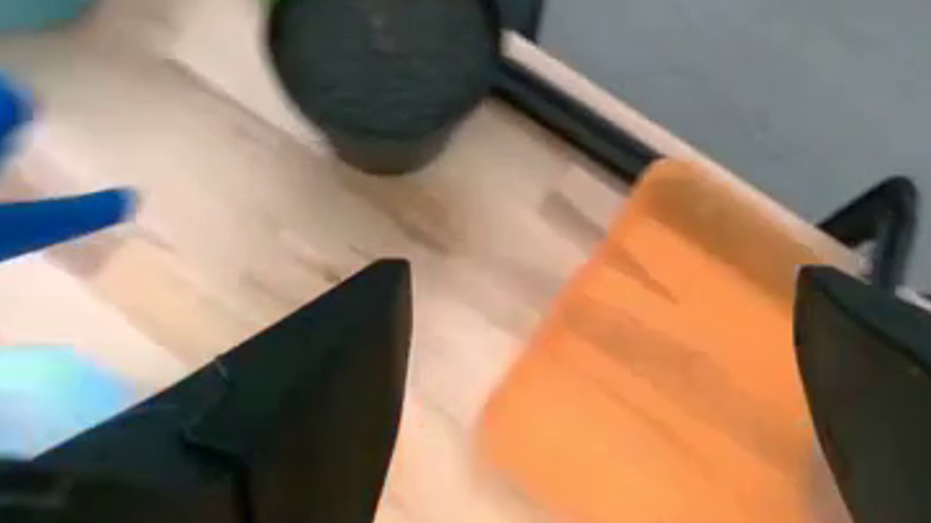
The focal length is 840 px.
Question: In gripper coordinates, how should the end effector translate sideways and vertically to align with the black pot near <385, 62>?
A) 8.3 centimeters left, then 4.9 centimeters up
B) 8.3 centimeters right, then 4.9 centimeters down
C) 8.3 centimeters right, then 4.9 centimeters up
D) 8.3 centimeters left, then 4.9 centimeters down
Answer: D) 8.3 centimeters left, then 4.9 centimeters down

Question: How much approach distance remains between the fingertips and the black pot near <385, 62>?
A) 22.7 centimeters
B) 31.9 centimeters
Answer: B) 31.9 centimeters

